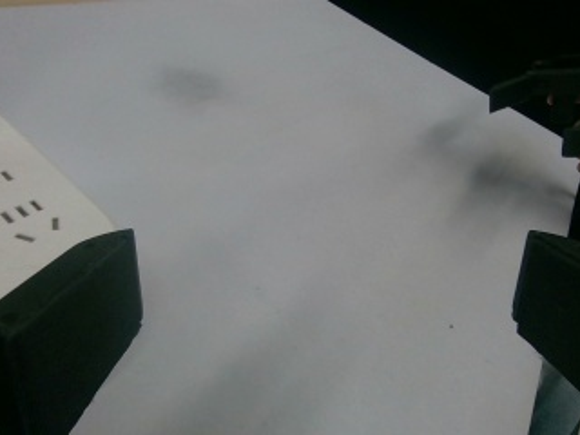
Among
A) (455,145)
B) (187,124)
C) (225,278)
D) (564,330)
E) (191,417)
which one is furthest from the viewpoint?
(455,145)

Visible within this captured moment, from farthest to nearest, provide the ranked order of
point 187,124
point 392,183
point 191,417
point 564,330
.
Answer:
point 392,183 → point 187,124 → point 191,417 → point 564,330

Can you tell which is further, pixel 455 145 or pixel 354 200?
pixel 455 145

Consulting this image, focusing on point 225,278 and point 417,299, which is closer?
point 225,278

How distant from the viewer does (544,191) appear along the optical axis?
16.65 inches

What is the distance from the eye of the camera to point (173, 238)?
0.774ft

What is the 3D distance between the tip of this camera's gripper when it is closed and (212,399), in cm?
11.3

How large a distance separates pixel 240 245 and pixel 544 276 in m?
0.187

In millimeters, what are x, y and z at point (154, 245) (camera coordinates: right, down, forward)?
(-78, 16, 228)

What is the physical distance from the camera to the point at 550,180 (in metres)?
0.444

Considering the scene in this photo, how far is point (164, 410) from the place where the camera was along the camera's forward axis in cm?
17.3

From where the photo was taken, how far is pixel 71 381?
2.59 inches

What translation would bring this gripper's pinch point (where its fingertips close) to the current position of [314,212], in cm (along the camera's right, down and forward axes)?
(0.8, -1.1, 17.5)

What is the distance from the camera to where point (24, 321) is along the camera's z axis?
5.6 cm

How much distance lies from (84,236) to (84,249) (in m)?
0.118

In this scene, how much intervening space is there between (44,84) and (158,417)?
0.832 feet

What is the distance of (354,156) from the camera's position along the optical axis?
354 millimetres

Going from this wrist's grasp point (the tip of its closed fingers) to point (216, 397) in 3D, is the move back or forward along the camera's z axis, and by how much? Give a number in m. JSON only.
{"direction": "forward", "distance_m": 0.070}

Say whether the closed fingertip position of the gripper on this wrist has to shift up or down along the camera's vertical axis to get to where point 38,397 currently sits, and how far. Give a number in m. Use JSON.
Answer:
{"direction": "down", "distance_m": 0.020}

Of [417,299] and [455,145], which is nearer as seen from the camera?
[417,299]

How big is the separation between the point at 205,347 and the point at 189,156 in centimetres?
14.4

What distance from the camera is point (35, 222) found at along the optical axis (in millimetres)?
178

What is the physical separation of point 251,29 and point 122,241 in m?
0.444

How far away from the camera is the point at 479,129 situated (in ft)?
1.559

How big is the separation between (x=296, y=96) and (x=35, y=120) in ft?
0.742

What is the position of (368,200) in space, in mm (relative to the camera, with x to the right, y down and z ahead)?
(64, -14, 318)

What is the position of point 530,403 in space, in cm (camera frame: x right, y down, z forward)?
(14.4, 11.2, 23.4)
